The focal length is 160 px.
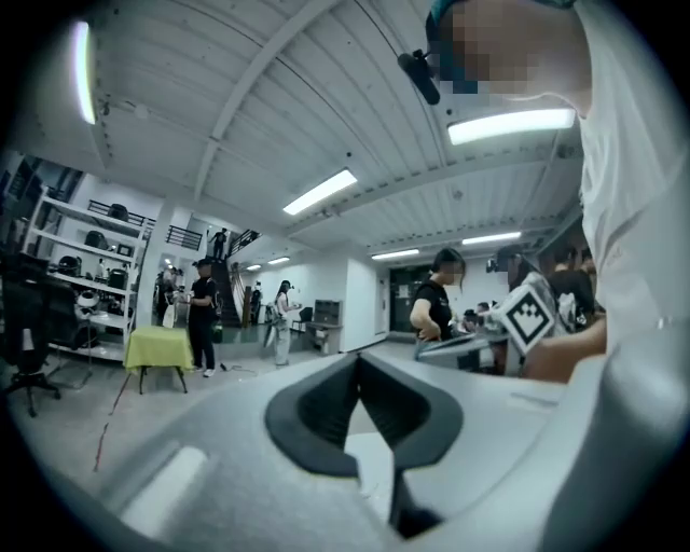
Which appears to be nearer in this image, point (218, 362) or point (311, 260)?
point (218, 362)

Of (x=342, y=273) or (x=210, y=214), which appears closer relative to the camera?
(x=210, y=214)

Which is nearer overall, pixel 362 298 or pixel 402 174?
pixel 402 174

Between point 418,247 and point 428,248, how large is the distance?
534 mm

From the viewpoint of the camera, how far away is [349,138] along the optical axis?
56.82 inches

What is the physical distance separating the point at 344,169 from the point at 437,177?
3.861 ft

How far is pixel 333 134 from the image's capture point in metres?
1.39

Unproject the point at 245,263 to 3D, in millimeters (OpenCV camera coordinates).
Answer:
(-3465, -385, 4870)

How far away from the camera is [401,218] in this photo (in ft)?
9.81

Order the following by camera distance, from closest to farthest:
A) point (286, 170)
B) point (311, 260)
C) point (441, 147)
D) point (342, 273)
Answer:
point (441, 147) → point (286, 170) → point (342, 273) → point (311, 260)

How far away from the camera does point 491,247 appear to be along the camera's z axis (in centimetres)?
362.1

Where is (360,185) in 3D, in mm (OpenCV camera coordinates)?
(166, -1307, 2198)

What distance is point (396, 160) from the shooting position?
1688 millimetres

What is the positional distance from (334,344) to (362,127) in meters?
3.72

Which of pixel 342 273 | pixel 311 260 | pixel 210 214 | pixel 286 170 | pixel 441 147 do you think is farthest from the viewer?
pixel 311 260

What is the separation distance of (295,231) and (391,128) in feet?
8.55

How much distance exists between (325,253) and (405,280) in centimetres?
254.2

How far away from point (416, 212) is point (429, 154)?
130.8 cm

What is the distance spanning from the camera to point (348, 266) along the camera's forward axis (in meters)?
3.86

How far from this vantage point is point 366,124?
1.27 m

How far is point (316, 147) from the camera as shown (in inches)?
61.12

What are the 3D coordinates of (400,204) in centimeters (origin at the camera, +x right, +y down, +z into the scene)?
(87.3, -121.1, 257.4)

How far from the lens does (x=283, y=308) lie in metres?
2.85
